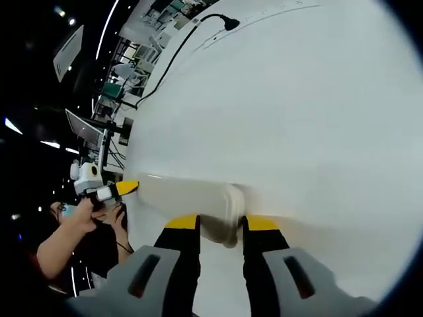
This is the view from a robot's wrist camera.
Of point (x=231, y=187) and point (x=229, y=169), the one nearer the lens is point (x=231, y=187).
In camera coordinates, point (x=293, y=99) has a depth of 11.7 cm.
In camera coordinates, point (x=149, y=49) has a depth of 239.7 cm.
Comparing how far point (x=241, y=158) and point (x=124, y=249) are from the camera, the nearer is point (x=241, y=158).
From the viewpoint of this photo, point (x=291, y=68) is 12.2 cm away.
Measured in 3D, the distance from point (x=229, y=169) to point (x=231, y=187) is 4.0 cm.
